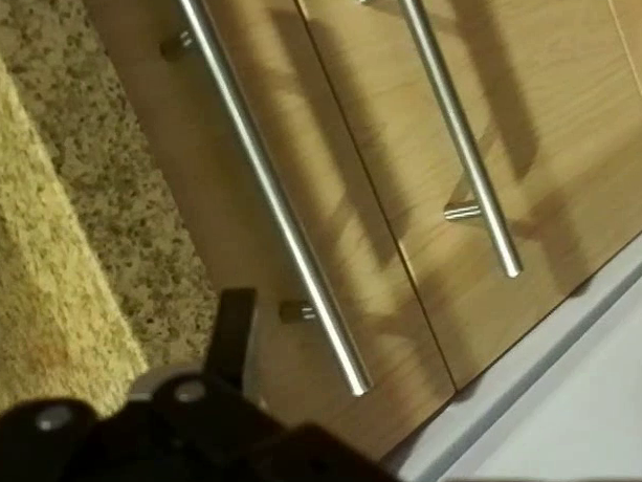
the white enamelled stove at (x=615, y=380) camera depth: 43.4 cm
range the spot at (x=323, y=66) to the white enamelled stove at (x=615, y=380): 24.0 cm
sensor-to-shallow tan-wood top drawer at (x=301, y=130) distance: 37.1 cm
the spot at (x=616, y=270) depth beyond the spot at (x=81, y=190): 25.2 cm
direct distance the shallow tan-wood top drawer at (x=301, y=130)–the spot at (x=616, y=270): 26.6 cm
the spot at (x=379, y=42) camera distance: 41.1 cm
